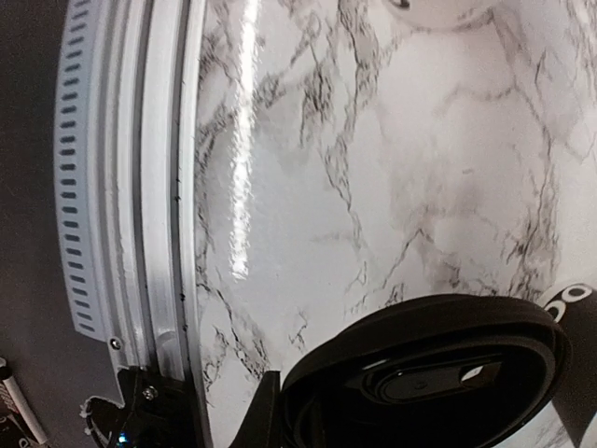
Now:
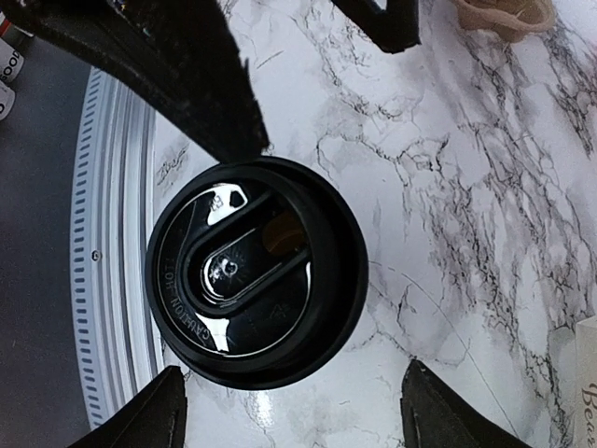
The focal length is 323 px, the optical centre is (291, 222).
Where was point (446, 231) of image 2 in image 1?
[578, 16]
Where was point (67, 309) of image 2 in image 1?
[53, 59]
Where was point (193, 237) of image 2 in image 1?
moved
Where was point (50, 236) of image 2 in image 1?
out of view
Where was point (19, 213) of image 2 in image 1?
out of view
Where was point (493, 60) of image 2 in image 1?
out of view
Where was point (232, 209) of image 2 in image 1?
out of view
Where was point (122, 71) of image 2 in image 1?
moved
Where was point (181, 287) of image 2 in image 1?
moved
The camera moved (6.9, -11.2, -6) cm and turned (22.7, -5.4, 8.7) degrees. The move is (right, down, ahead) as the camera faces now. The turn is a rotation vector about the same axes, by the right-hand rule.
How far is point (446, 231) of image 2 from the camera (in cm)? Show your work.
Match in image 1: (578, 16)
Lens distortion: too large to triangulate
Estimated depth ≈ 20.7 cm
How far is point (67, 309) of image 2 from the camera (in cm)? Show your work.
Match in image 1: (53, 59)
Lens distortion: too large to triangulate
Estimated depth ≈ 28.6 cm
